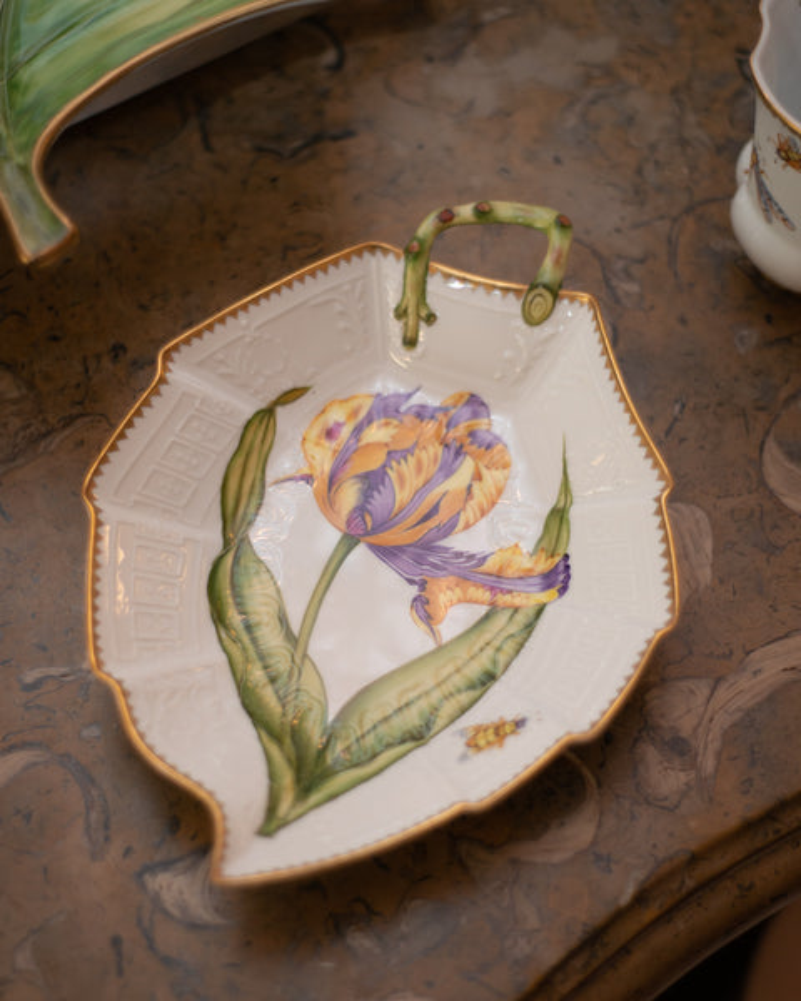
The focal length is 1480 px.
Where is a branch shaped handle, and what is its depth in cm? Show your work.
Position in the image: (483, 216)
Endpoints: (404, 281), (571, 236)
Span in the image = √((571 − 404)² + (281 − 236)²) = 173 px
Actual span ≈ 5.0 cm
Distance from the camera = focal length × actual span / span in the image = 1480 × 5.0 / 173 = 42.8 cm
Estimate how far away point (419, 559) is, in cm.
42.1
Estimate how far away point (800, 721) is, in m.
0.400
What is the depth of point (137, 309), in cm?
46.1
